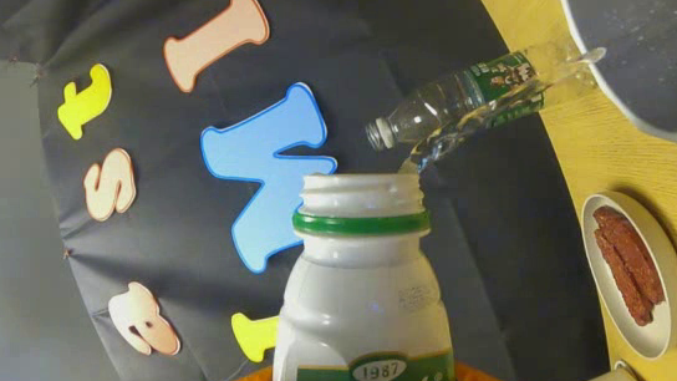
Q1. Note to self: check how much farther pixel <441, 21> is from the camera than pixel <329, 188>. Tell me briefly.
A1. Subtracting the depth of pixel <329, 188> from that of pixel <441, 21> gives 58.6 cm.

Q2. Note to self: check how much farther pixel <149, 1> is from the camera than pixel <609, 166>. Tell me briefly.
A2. Subtracting the depth of pixel <609, 166> from that of pixel <149, 1> gives 52.6 cm.

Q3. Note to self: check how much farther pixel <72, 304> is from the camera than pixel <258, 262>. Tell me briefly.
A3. Subtracting the depth of pixel <258, 262> from that of pixel <72, 304> gives 22.9 cm.

